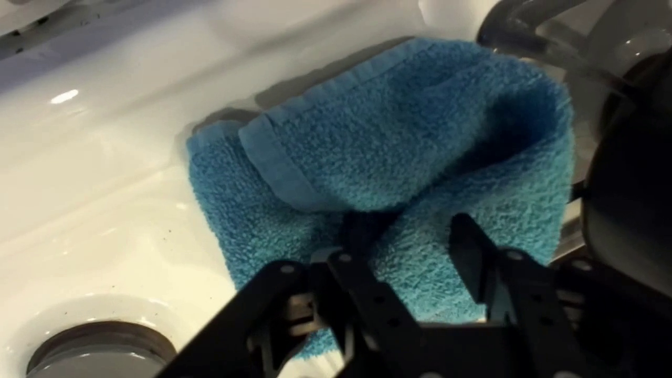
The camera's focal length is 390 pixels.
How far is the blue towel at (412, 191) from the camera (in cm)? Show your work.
Actual size ≈ 14.7 cm
Edge pixels: (229, 270), (569, 125)
Apparent size = √((569 - 229)² + (270 - 125)²) = 370 px
Distance from the camera = focal length × actual size / apparent size = 390 × 14.7 / 370 = 15.5 cm
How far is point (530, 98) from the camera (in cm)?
15.7
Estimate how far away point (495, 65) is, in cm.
15.6
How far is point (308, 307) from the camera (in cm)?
11.7
